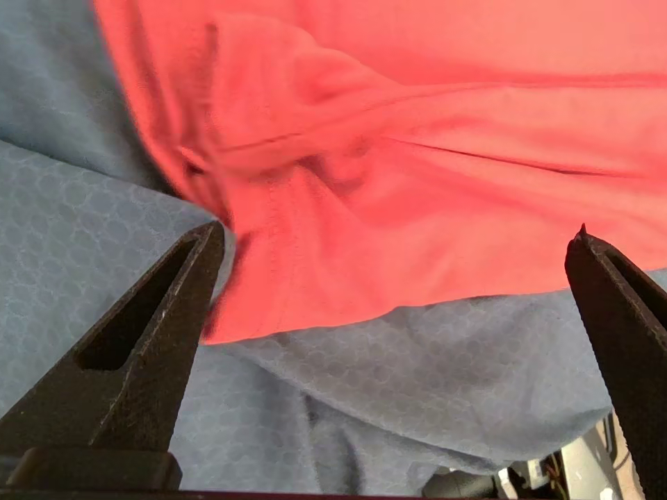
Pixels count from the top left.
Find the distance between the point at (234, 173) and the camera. about 15.3 cm
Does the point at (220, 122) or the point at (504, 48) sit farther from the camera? the point at (504, 48)
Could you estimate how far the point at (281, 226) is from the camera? about 15.7 cm
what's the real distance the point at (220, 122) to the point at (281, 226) about 3.9 cm
